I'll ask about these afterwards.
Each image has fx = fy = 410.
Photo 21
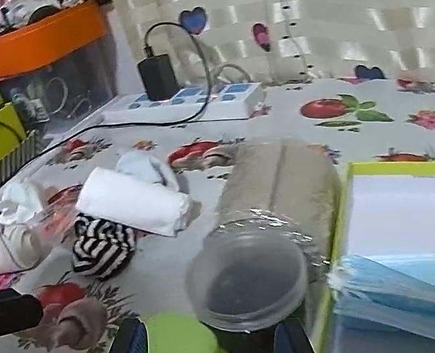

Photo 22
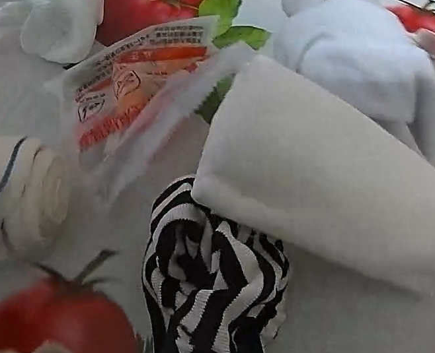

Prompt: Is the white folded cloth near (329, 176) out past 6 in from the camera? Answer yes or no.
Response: No.

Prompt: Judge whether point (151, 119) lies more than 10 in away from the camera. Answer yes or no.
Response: No.

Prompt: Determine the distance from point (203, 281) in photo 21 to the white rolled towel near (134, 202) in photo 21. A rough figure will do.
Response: ~6 in.

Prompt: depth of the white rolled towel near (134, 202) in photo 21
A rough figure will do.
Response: ~14 in.

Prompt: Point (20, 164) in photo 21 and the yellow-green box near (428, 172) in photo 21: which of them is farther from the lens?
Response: Point (20, 164) in photo 21.

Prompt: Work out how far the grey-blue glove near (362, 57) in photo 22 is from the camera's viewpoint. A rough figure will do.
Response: ~5 in.

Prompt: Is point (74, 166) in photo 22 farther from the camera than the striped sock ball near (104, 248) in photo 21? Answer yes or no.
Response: No.

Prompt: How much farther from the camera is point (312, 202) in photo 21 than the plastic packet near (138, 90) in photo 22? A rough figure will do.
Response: 5 in.

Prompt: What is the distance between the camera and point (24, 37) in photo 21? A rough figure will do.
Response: ~24 in.

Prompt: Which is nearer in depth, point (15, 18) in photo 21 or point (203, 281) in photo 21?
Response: Point (203, 281) in photo 21.

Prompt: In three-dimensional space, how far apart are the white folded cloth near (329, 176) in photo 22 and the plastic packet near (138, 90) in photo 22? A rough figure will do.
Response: ~3 in.

